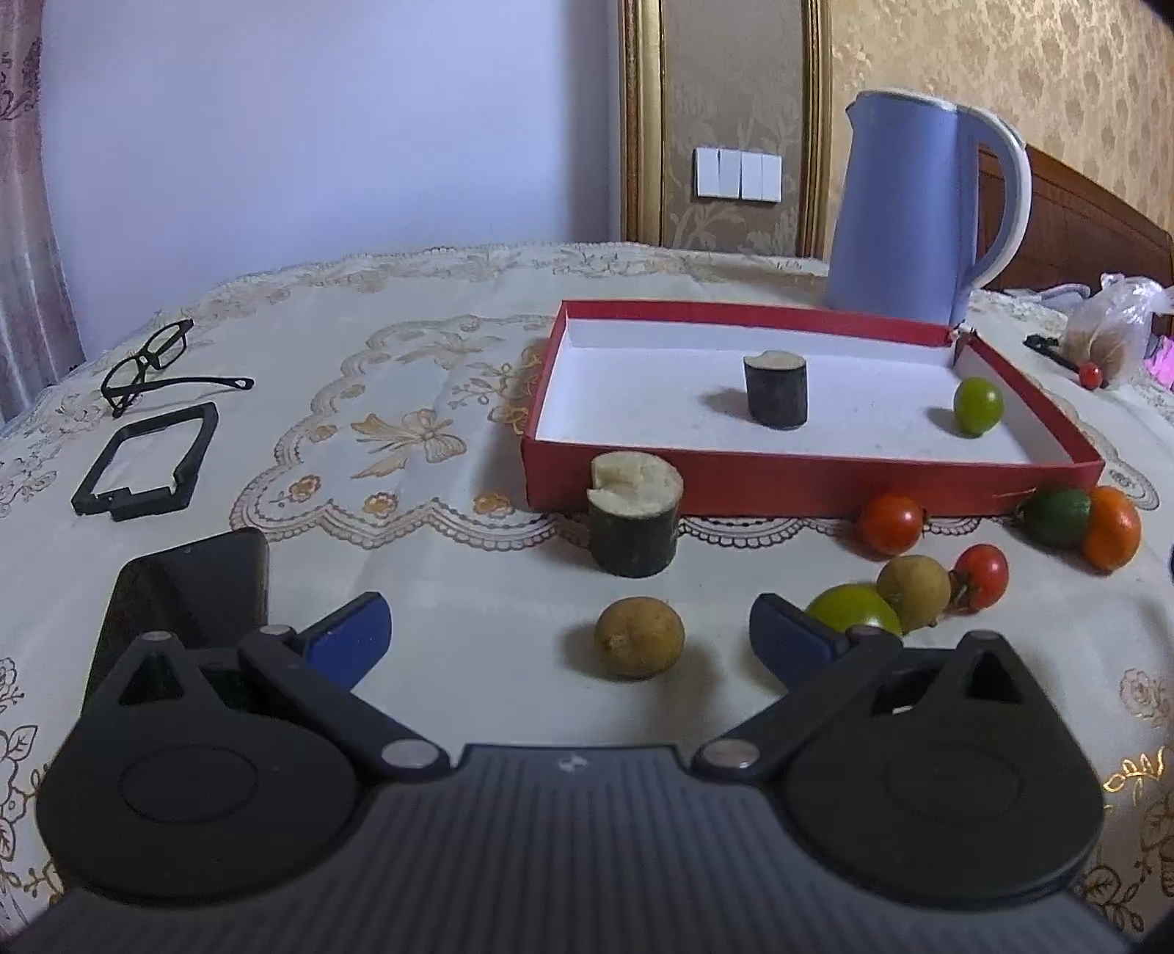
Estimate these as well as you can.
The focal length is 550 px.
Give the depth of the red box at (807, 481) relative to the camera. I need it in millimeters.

204 millimeters

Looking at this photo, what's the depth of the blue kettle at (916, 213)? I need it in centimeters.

36.6 centimeters

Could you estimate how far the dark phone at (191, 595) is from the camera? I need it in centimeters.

16.9 centimeters

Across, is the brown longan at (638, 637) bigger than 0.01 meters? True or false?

True

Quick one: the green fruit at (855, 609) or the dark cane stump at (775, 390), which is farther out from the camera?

The dark cane stump

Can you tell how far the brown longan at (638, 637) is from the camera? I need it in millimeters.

149 millimeters

